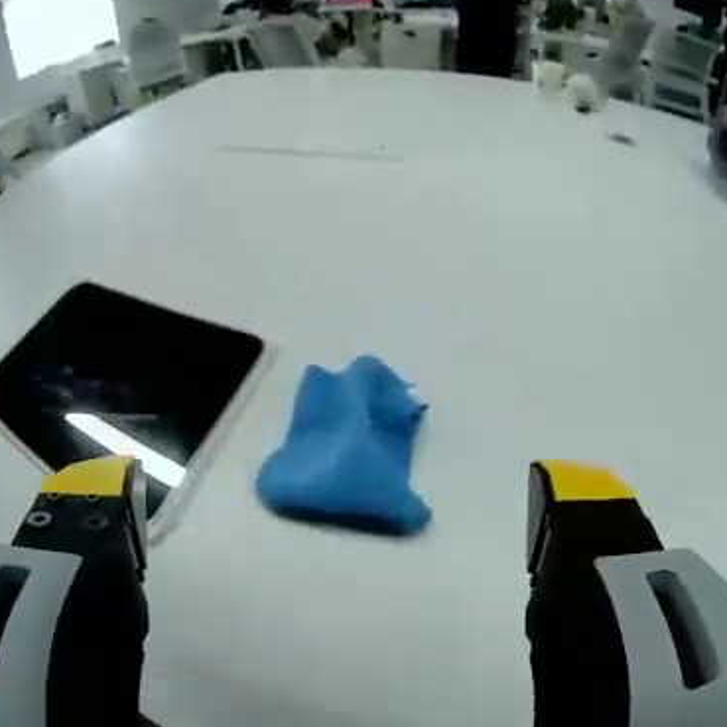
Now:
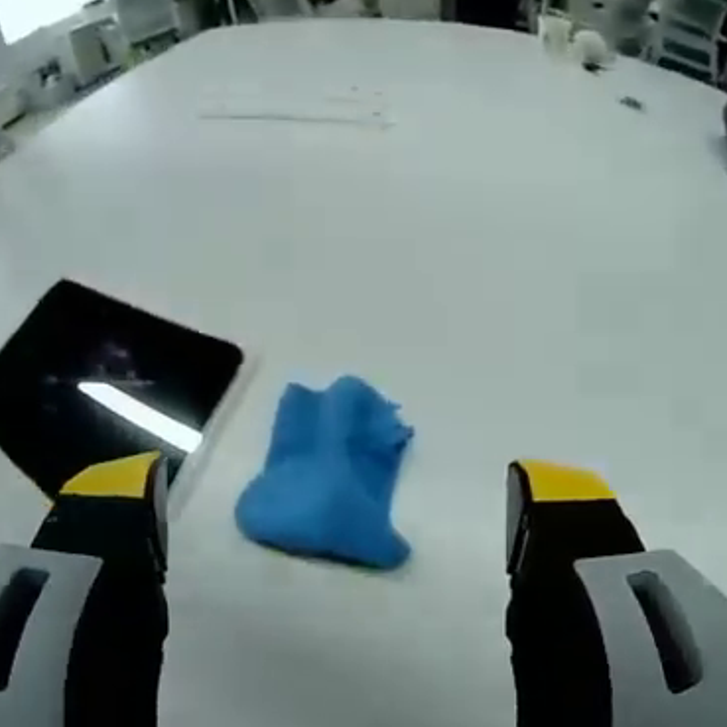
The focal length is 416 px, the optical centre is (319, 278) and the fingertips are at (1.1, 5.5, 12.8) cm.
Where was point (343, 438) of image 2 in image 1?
[361, 412]
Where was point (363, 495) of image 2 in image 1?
[381, 462]
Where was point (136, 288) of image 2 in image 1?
[156, 291]
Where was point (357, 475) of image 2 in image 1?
[375, 445]
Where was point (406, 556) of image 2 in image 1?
[426, 519]
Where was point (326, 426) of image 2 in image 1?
[344, 401]
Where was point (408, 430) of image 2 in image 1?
[423, 404]
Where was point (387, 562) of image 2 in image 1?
[407, 523]
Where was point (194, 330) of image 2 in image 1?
[215, 324]
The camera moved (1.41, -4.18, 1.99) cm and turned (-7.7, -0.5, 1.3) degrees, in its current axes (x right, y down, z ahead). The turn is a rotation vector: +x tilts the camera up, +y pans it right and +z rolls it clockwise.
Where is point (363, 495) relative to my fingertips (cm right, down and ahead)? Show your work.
Same point in image 1: (381, 462)
Lens distortion: too large to triangulate
Depth by eye ≈ 17.3 cm
Right of the camera ≈ 2.0 cm
Down from the camera ≈ 10.0 cm
Offset = (right, down, depth) − fingertips = (2.0, 10.0, 17.3) − (1.1, 5.5, 12.8) = (0.9, 4.5, 4.5) cm
Is that point where the fingertips would close? no
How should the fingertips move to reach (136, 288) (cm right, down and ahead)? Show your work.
Same point in image 1: (156, 291)
Lens distortion: small
Corrected for the turn = (156, 291) rotated by (7.7, 0.5, -1.3) degrees = (159, 239)
Shift in y = 239 − 288 = -49 px
Pixels from centre = 239 − 278 = -39 px
Depth = (focal length × move down − pixels from centre × move ahead) / shift = (416 × (-4.18) − (-39) × 1.99) / (-49) = (-1738.88 − (-77.61)) / (-49) = -1661.27 / (-49) = 33.9 cm
Right of the camera ≈ -16.0 cm
Down from the camera ≈ 0.9 cm
Offset = (right, down, depth) − fingertips = (-16.0, 0.9, 33.9) − (1.1, 5.5, 12.8) = (-17.1, -4.6, 21.1) cm
Is that point where the fingertips would close? no
